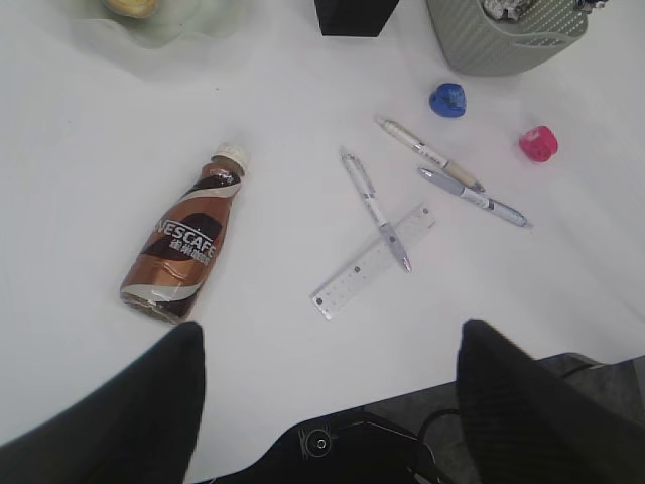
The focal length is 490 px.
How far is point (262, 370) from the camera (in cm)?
44.3
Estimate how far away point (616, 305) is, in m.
0.58
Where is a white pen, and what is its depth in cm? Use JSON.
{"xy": [390, 126], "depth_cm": 55.0}
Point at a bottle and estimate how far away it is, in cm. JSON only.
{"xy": [164, 281], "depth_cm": 38.4}
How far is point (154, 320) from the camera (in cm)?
42.8
